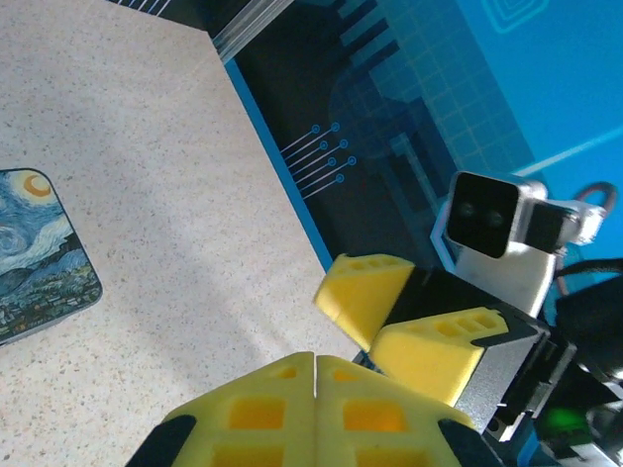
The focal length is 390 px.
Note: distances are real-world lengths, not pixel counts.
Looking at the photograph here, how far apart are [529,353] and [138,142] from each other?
0.516 meters

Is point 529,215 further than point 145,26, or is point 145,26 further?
point 145,26

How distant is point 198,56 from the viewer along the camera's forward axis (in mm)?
713

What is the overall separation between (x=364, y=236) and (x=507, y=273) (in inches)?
22.50

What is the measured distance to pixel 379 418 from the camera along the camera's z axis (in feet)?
0.233

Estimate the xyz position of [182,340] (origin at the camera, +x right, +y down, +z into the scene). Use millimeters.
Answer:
(-154, 128, 459)

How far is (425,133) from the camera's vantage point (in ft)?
2.214

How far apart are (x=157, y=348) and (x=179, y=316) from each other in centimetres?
4.9

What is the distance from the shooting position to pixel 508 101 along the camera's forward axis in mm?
604

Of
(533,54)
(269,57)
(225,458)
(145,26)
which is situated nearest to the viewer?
(225,458)

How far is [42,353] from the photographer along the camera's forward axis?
34.3 cm

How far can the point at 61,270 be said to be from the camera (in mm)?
312

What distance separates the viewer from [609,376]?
0.215 m

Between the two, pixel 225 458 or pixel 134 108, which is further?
pixel 134 108

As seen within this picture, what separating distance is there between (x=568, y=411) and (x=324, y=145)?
0.618 metres

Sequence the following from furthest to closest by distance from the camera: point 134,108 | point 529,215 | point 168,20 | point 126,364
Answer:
point 168,20, point 134,108, point 126,364, point 529,215

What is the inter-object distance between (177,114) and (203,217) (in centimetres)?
17.9

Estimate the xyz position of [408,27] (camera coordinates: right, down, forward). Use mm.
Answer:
(165, -350, 650)

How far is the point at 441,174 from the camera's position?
0.677 meters

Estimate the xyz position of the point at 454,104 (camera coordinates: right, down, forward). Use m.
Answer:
(0.239, -0.216, 0.643)

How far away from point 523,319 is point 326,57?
675 mm

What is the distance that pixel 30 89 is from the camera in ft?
1.413

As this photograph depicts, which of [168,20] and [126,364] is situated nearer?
[126,364]
